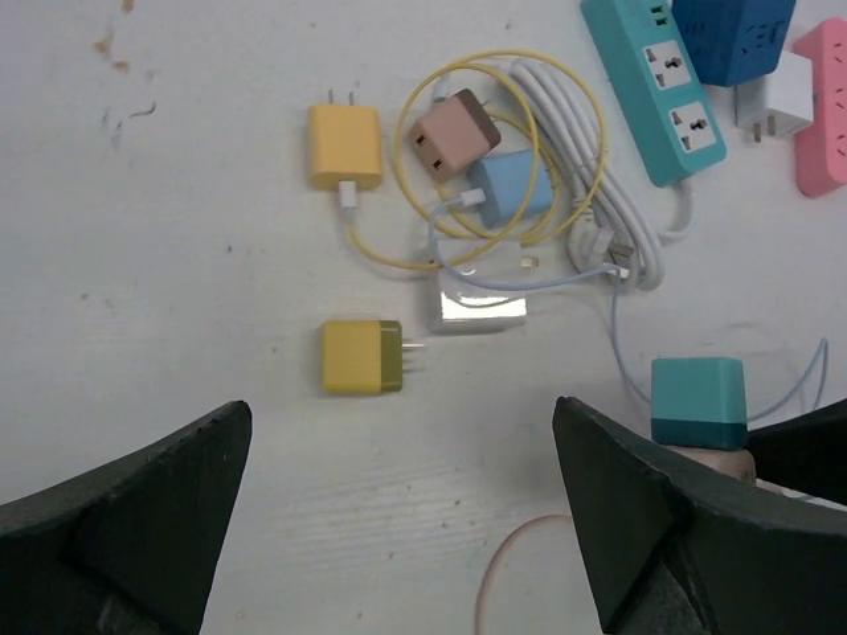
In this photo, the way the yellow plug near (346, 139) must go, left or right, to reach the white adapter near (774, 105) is right.
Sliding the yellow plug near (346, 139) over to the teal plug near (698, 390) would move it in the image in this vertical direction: down.
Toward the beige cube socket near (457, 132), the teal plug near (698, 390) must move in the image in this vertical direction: up.
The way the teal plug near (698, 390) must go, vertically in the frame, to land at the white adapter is up.
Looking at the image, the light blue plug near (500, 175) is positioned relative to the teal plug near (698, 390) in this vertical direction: up.
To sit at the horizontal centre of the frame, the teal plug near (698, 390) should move left.
